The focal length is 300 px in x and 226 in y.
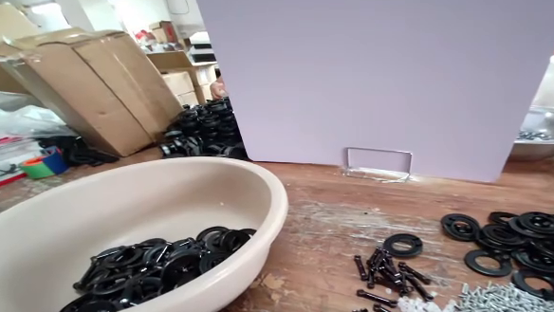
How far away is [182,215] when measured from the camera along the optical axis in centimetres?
58.2

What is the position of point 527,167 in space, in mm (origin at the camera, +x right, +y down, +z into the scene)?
(573, 33, 630)

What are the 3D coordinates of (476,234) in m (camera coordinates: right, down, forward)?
(0.316, 0.163, 0.421)

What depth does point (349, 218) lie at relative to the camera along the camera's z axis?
1.712 feet

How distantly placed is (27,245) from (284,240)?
0.386 m

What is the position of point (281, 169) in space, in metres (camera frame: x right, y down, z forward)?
(0.015, 0.049, 0.773)

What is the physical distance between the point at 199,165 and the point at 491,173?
0.564 meters

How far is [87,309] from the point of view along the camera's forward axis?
1.183ft

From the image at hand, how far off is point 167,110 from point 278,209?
815mm

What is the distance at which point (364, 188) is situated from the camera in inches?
24.26

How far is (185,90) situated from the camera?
1.879m

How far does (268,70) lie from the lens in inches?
24.57

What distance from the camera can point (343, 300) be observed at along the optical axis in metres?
0.346

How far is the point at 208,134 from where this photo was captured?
98.7 cm

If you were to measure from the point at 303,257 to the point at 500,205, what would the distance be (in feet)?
1.285

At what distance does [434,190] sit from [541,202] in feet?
0.615

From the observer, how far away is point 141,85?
96.7 centimetres
